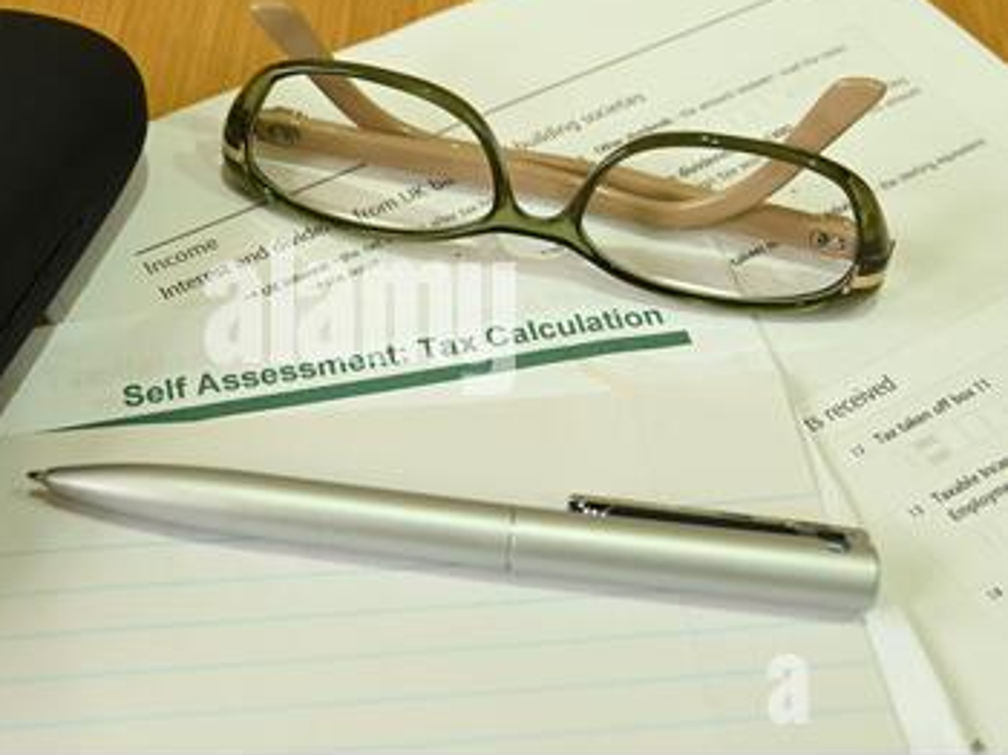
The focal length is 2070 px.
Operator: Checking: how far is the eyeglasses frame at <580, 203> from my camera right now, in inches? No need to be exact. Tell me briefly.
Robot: The range from the camera to the eyeglasses frame at <580, 203> is 15 in.
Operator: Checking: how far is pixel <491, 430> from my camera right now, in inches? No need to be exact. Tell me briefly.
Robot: The range from the camera to pixel <491, 430> is 14 in.
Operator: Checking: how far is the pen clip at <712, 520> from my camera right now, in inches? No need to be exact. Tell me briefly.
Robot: The range from the camera to the pen clip at <712, 520> is 13 in.
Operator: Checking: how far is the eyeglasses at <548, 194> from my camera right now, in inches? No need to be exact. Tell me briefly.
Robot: The range from the camera to the eyeglasses at <548, 194> is 16 in.
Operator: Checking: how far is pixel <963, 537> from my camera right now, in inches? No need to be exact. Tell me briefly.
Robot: The range from the camera to pixel <963, 537> is 14 in.
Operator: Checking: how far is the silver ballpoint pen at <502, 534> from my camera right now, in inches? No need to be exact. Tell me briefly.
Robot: The range from the camera to the silver ballpoint pen at <502, 534> is 13 in.
